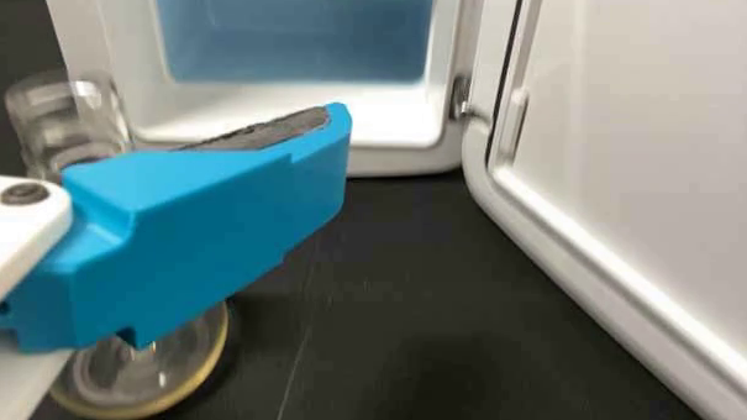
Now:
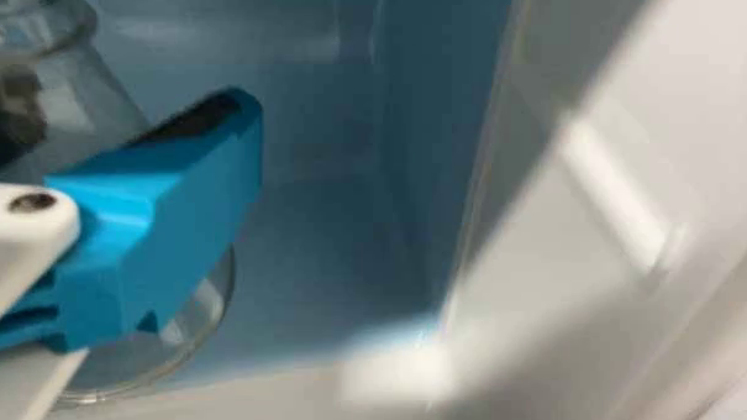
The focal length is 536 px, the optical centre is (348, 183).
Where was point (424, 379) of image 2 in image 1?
[423, 102]
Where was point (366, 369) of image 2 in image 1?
[388, 96]
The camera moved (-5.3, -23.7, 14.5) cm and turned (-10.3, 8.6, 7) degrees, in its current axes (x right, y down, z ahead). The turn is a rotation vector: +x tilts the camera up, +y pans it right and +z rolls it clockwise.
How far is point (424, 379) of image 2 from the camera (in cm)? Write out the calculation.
Same point in image 1: (423, 102)
Lens distortion: small
Without the rotation = (423, 102) rotated by (10.3, -8.6, -7) degrees = (327, -3)
Shift in y = -3 - 379 = -382 px
Pixels from centre = -3 - 183 = -186 px
Depth = (focal length × move down - pixels from centre × move ahead) / shift = (536 × (-23.7) - (-186) × 14.5) / (-382) = (-12703.2 - (-2697)) / (-382) = -10006.2 / (-382) = 26.2 cm
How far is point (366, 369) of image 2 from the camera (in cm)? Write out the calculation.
Same point in image 1: (388, 96)
Lens distortion: small
Without the rotation = (388, 96) rotated by (10.3, -8.6, -7) degrees = (290, -7)
Shift in y = -7 - 369 = -376 px
Pixels from centre = -7 - 183 = -190 px
Depth = (focal length × move down - pixels from centre × move ahead) / shift = (536 × (-23.7) - (-190) × 14.5) / (-376) = (-12703.2 - (-2755)) / (-376) = -9948.2 / (-376) = 26.5 cm
